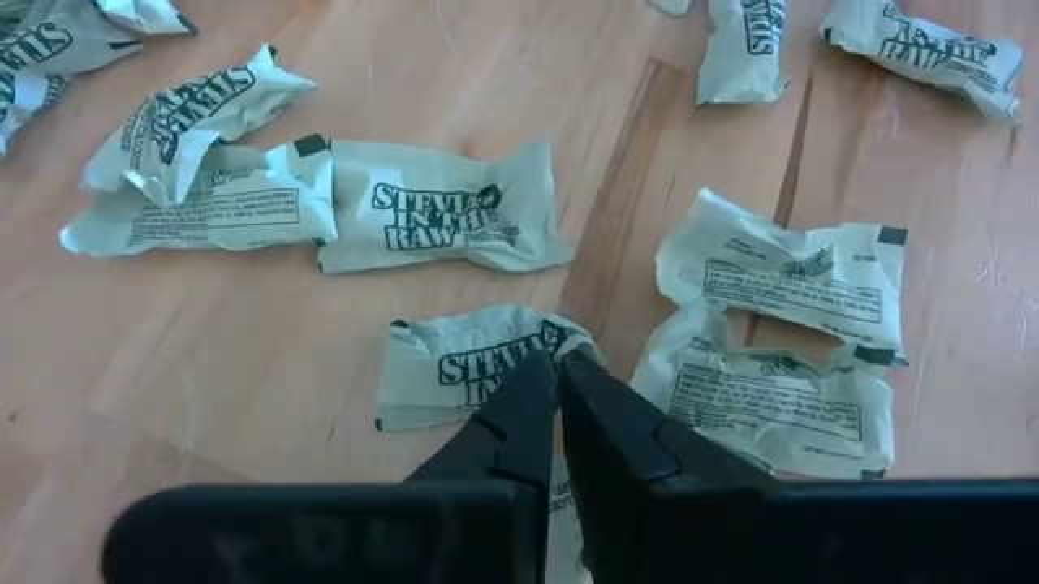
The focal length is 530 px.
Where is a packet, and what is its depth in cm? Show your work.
Position in the image: (431, 205)
Endpoints: (338, 206), (556, 206)
Span in pixels = 556 - 338 = 218 px
Physical span ≈ 4.9 cm
Distance from the camera = focal length × physical span / span in pixels = 530 × 4.9 / 218 = 11.9 cm
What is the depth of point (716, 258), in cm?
11.4
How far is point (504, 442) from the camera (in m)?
0.07
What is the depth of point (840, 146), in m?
0.14
